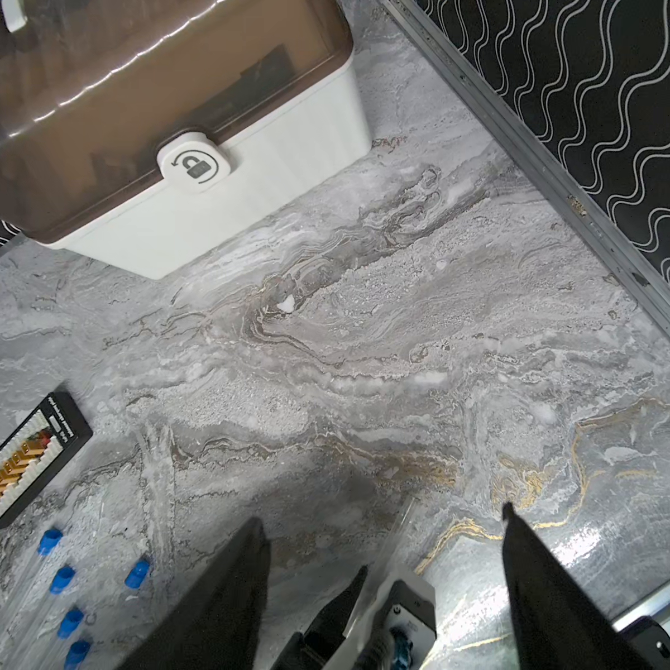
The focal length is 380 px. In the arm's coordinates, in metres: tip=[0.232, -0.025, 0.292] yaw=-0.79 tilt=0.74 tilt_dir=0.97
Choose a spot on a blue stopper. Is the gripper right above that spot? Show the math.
Blue stopper: at (137, 575)
Going straight down, the gripper lands at: (441, 463)
Error right in the image ~ -0.313 m
Error up in the image ~ -0.108 m
Image right, in the arm's axes = (cos(yaw), sin(yaw)) = (cos(-0.79), sin(-0.79)) = (0.704, -0.710)
Image up, in the arm's axes = (-sin(yaw), cos(yaw)) = (0.710, 0.704)
Move = error right * image right + error up * image up = -0.313 * (0.704, -0.710) + (-0.108) * (0.710, 0.704) = (-0.297, 0.146) m
New position = tip + move = (0.232, -0.025) + (-0.297, 0.146) = (-0.065, 0.121) m
Length of the move = sqrt((-0.297)**2 + 0.146**2) = 0.331 m
Lined up (within 0.02 m)? 0.331 >= 0.02, so no
